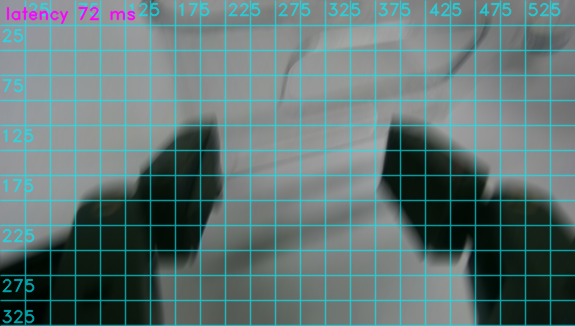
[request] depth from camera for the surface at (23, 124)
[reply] 137 millimetres.
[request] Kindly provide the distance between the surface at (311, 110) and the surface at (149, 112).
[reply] 85 millimetres.
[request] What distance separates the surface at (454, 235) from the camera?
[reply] 79 millimetres.
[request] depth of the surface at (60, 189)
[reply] 125 millimetres.
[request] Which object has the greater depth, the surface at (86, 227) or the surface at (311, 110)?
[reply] The surface at (311, 110).
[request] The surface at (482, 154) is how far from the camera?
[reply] 170 millimetres.
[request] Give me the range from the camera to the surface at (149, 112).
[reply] 150 millimetres.
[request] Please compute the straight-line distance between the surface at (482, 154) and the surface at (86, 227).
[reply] 191 millimetres.
